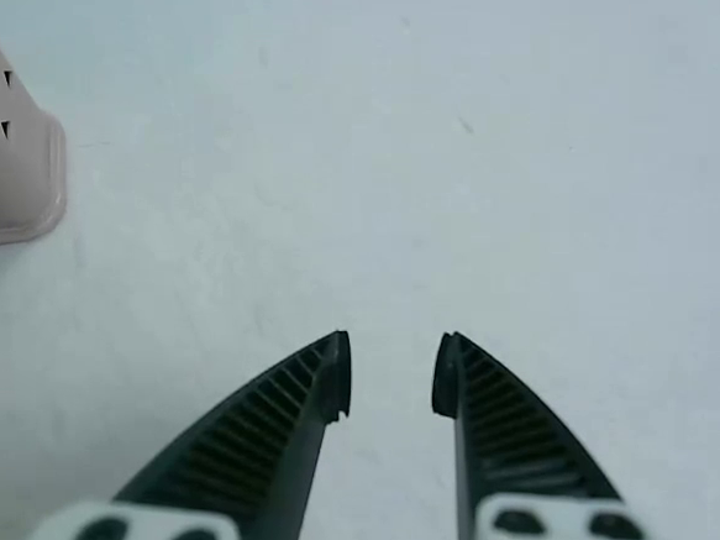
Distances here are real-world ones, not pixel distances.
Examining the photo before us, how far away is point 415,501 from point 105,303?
154 mm

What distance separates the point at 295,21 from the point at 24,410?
23.3 cm

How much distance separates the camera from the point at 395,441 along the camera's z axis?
0.229 meters

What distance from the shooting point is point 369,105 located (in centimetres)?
29.1

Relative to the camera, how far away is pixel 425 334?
9.70 inches

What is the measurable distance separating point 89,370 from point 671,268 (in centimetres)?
26.3

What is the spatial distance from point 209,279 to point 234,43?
0.136 meters

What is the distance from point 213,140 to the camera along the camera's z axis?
27.9 cm

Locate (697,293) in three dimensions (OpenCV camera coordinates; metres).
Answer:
(0.155, 0.011, 0.259)

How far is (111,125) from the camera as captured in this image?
280mm

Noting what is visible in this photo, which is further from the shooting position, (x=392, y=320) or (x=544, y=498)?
(x=392, y=320)

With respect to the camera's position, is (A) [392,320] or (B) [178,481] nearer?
(B) [178,481]

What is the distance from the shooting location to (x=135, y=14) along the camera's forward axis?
0.308m

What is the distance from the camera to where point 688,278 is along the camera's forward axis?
0.857 feet

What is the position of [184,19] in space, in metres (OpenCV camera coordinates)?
(-0.096, -0.137, 0.308)

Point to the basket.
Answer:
[12,160]

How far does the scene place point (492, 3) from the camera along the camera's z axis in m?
0.321
